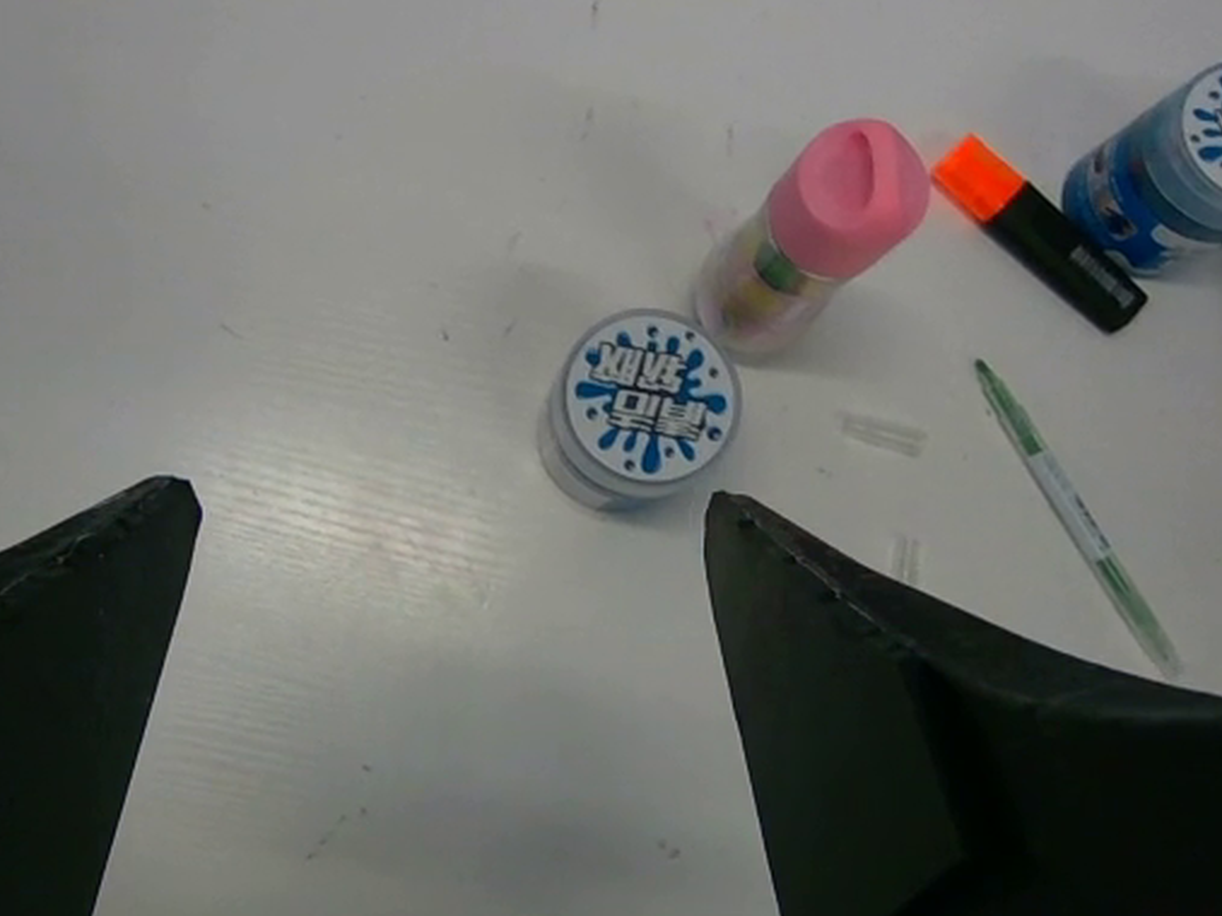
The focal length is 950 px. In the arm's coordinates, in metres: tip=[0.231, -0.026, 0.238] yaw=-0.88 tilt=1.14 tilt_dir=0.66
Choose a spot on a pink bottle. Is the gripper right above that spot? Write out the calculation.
Pink bottle: pixel (854, 194)
Where the gripper would land: (430, 592)
Error right in the image: about 0.122 m
Error up in the image: about 0.110 m
Image right, in the arm's axes = (cos(yaw), sin(yaw)) = (cos(-0.88), sin(-0.88)) = (0.637, -0.771)
Image up, in the arm's axes = (-sin(yaw), cos(yaw)) = (0.771, 0.637)
Move = error right * image right + error up * image up = 0.122 * (0.637, -0.771) + 0.110 * (0.771, 0.637) = (0.163, -0.024) m
New position = tip + move = (0.231, -0.026) + (0.163, -0.024) = (0.394, -0.050) m
Distance to move = sqrt(0.163^2 + (-0.024)^2) = 0.165 m
Lined up (within 0.02 m)? 0.165 >= 0.02, so no
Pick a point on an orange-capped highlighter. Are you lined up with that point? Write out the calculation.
Orange-capped highlighter: pixel (972, 174)
Where the gripper would land: (430, 592)
Error right in the image: about 0.231 m
Error up in the image: about 0.177 m
Image right, in the arm's axes = (cos(yaw), sin(yaw)) = (cos(-0.88), sin(-0.88)) = (0.637, -0.771)
Image up, in the arm's axes = (-sin(yaw), cos(yaw)) = (0.771, 0.637)
Move = error right * image right + error up * image up = 0.231 * (0.637, -0.771) + 0.177 * (0.771, 0.637) = (0.284, -0.065) m
New position = tip + move = (0.231, -0.026) + (0.284, -0.065) = (0.515, -0.091) m
Distance to move = sqrt(0.284^2 + (-0.065)^2) = 0.291 m
Lined up (within 0.02 m)? 0.291 >= 0.02, so no
